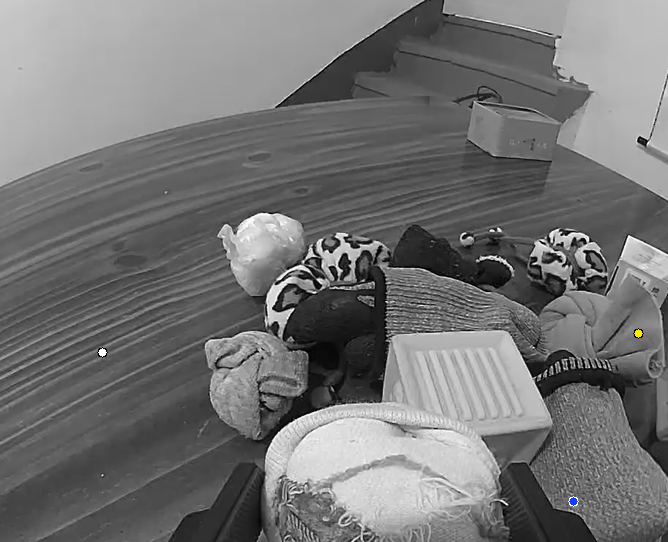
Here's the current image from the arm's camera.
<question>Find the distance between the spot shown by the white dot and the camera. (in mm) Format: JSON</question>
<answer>{"answer_mm": 244}</answer>
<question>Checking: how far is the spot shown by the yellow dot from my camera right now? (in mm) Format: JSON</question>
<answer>{"answer_mm": 169}</answer>
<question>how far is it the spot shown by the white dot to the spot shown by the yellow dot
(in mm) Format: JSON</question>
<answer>{"answer_mm": 288}</answer>
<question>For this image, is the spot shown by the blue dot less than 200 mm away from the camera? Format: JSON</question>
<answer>{"answer": true}</answer>
